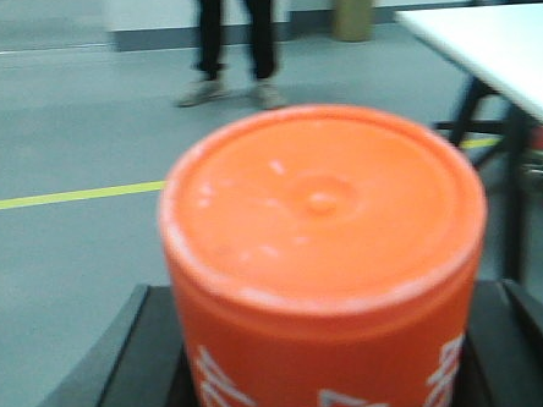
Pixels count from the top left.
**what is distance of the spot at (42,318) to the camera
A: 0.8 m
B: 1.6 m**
B

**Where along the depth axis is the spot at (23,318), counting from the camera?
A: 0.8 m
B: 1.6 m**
B

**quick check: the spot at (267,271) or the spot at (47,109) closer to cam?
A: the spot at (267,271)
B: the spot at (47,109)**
A

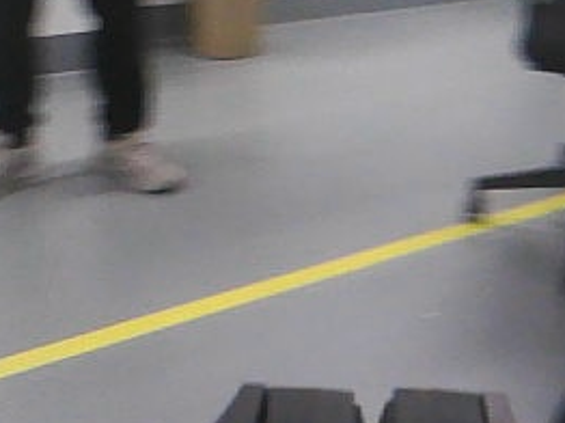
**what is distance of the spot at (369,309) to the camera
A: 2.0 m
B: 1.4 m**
A

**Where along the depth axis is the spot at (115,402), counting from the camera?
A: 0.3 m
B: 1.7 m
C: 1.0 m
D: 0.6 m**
B

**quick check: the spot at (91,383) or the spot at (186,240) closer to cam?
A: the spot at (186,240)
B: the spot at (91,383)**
B

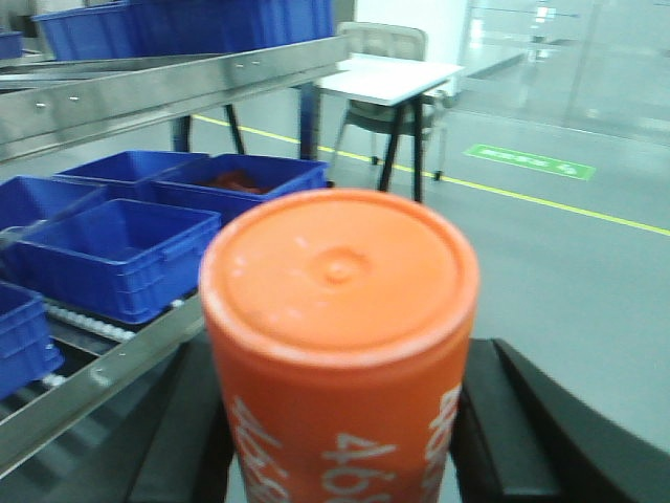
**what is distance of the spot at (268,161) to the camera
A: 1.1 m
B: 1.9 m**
B

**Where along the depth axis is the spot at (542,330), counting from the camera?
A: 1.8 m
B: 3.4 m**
A

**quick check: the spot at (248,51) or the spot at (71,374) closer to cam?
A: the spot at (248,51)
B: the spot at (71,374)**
B

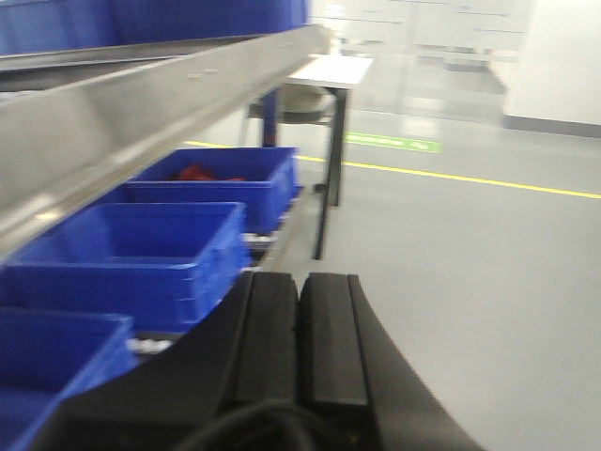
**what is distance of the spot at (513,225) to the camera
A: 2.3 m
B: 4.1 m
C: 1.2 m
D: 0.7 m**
A

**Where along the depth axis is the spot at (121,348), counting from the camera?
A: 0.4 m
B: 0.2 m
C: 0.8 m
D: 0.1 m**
C

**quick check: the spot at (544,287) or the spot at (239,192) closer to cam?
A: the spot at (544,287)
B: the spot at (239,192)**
B

